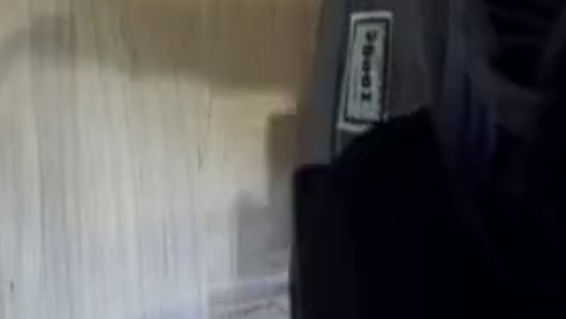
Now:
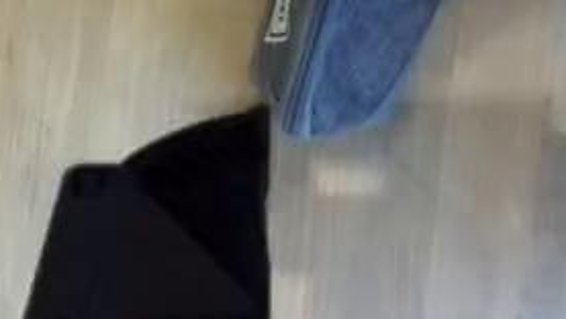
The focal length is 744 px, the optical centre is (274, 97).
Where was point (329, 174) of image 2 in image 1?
hidden
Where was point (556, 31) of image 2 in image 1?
out of view
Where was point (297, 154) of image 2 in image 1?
hidden
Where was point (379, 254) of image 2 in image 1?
out of view
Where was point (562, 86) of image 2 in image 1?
out of view
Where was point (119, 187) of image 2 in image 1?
on the gripper
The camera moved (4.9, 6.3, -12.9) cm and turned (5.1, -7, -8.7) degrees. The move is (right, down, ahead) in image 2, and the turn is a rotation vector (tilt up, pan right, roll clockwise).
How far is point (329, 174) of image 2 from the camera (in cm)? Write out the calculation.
Match in image 1: hidden, so can't triangulate
Estimated depth ≈ 38.2 cm
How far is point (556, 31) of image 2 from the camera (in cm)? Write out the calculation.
Match in image 1: out of view, so can't triangulate
Estimated depth ≈ 37.4 cm
